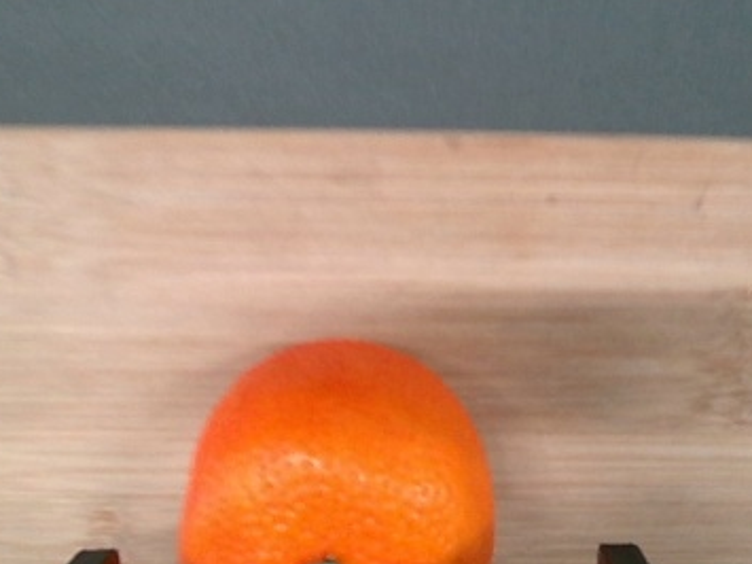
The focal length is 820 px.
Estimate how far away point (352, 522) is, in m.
0.149
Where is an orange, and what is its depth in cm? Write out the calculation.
Position in the image: (335, 535)
Endpoints: (183, 513), (492, 513)
Apparent size = 492 - 183 = 309 px
Physical size ≈ 6.1 cm
Depth = focal length * physical size / apparent size = 820 * 6.1 / 309 = 16.2 cm
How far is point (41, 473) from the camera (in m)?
0.210
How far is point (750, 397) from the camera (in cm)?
20.7
